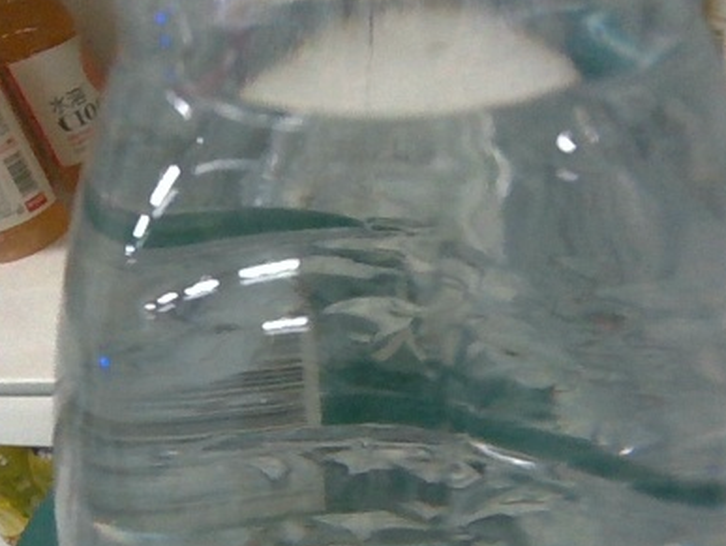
Q1. Which one is closer up, the surface at column 6, row 62 or the surface at column 6, row 530? Format: JSON
A1. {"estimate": "surface at column 6, row 62"}

Q2. Estimate how far the surface at column 6, row 62 lies from the surface at column 94, row 107 in the physical scene. Use centimetres. Format: JSON
A2. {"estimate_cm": 6.5}

Q3. Say the depth of the surface at column 8, row 83. Use centimetres. Format: JSON
A3. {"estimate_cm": 53.4}

Q4. In this photo, does the surface at column 15, row 186 lie less than 29 centimeters from the point the shot was taken from? Format: JSON
A4. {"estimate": false}

Q5. Estimate the distance between the camera and the surface at column 94, row 107. Use centimetres. Format: JSON
A5. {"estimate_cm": 55.0}

Q6. The surface at column 17, row 254 from the surface at column 27, row 40, distance (centimetres)? Format: JSON
A6. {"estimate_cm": 15.0}

